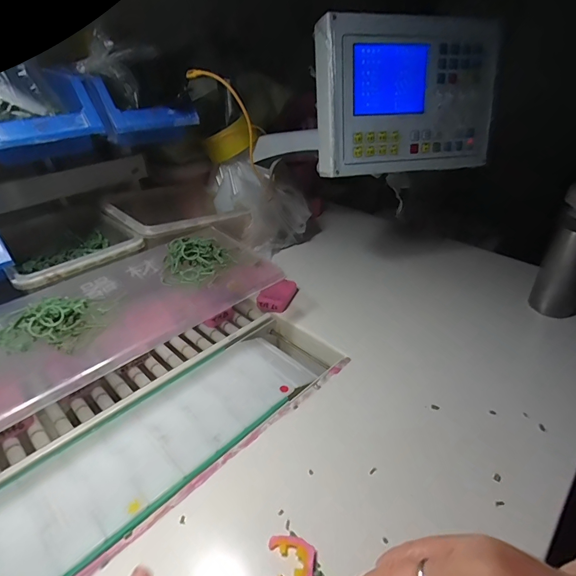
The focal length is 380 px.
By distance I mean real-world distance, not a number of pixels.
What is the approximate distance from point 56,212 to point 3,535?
1.583ft

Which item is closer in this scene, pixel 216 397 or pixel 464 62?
pixel 216 397

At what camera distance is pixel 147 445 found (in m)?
0.38

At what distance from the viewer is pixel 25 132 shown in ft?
1.34

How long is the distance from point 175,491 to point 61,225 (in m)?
0.48

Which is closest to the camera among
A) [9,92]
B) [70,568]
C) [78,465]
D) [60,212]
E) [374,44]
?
[70,568]

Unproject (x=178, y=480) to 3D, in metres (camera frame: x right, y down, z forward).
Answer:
(-0.104, 0.183, 0.354)

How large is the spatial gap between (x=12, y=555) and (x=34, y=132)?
0.41 m

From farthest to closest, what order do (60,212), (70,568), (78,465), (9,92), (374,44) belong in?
(60,212)
(374,44)
(9,92)
(78,465)
(70,568)

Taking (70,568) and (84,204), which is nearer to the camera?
(70,568)

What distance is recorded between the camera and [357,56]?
47.0 centimetres

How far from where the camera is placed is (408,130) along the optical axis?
0.52 m

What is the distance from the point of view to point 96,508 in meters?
0.33

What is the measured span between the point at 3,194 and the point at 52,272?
20.2 centimetres

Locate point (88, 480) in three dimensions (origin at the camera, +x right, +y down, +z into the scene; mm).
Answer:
(-188, 182, 353)

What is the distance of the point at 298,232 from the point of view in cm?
75.7

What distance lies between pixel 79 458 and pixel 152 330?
0.594ft

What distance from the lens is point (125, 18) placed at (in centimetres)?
79.1

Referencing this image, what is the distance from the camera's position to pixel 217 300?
552 millimetres

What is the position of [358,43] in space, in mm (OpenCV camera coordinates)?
(86, -300, 465)

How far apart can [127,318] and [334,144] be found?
1.175 feet

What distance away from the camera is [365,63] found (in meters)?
0.47

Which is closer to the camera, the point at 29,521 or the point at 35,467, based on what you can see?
the point at 29,521
